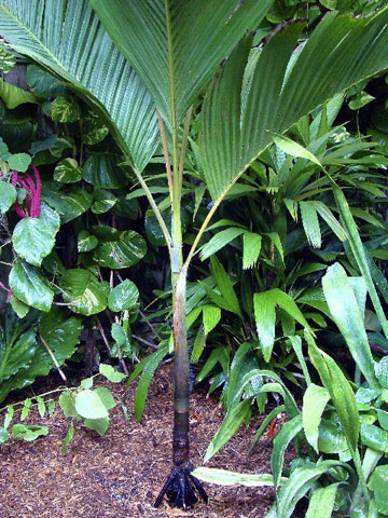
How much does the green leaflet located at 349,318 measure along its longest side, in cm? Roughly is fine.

41 cm

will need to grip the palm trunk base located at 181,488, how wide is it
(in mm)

169 mm

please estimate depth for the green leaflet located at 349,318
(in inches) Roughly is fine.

101 in

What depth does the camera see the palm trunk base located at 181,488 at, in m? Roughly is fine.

2.67 m

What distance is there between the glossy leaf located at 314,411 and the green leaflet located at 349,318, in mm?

349 mm

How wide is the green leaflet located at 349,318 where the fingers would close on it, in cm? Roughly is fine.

9 cm

